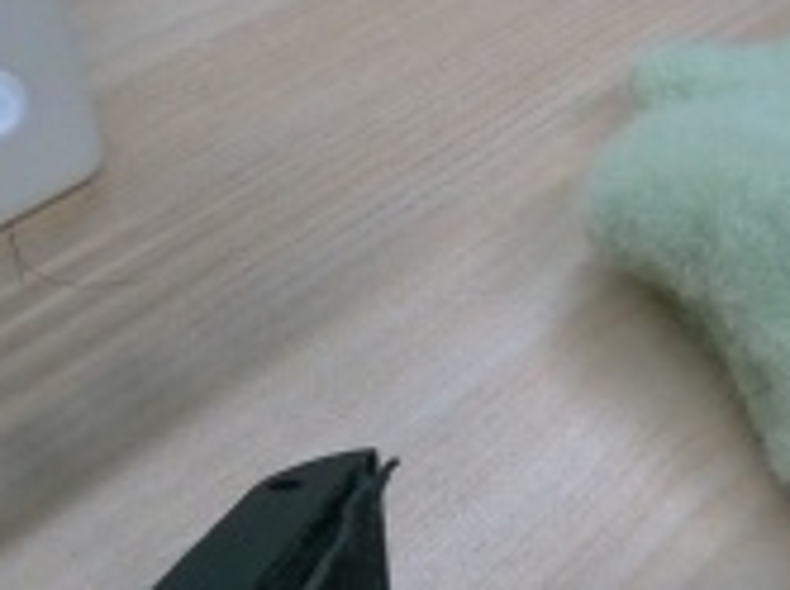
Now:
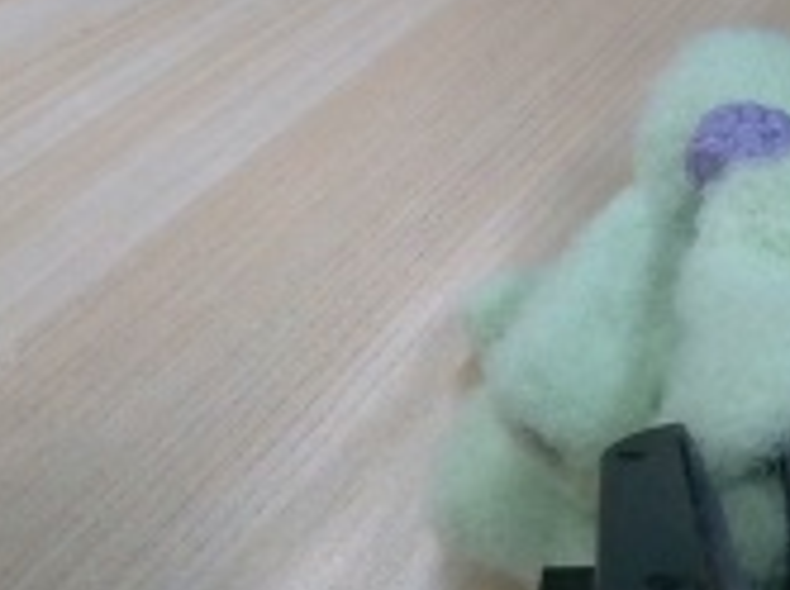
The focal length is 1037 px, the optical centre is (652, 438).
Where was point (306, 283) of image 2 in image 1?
[479, 40]
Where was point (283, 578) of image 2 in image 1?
[418, 266]
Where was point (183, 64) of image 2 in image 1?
out of view
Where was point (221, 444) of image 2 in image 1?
[380, 151]
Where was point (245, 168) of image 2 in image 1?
out of view
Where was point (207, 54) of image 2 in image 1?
out of view
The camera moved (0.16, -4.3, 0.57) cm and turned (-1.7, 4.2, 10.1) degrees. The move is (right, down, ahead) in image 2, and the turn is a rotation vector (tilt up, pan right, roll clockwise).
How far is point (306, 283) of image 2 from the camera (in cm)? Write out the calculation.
Same point in image 1: (479, 40)
Lens distortion: small
Corrected for the turn = (479, 40) rotated by (1.7, -4.2, -10.1) degrees = (325, 42)
Disparity in y = 42 - 283 = -241 px
Pixels from centre = 42 - 438 = -396 px
Depth = (focal length * move down - pixels from centre * move ahead) / disparity = (1037 * (-4.3) - (-396) * 0.57) / (-241) = (-4459.1 - (-225.72)) / (-241) = -4233.38 / (-241) = 17.6 cm
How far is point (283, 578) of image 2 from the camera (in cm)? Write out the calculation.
Same point in image 1: (418, 266)
Lens distortion: small
Corrected for the turn = (418, 266) rotated by (1.7, -4.2, -10.1) degrees = (305, 282)
Disparity in y = 282 - 578 = -296 px
Pixels from centre = 282 - 438 = -156 px
Depth = (focal length * move down - pixels from centre * move ahead) / disparity = (1037 * (-4.3) - (-156) * 0.57) / (-296) = (-4459.1 - (-88.92)) / (-296) = -4370.18 / (-296) = 14.8 cm
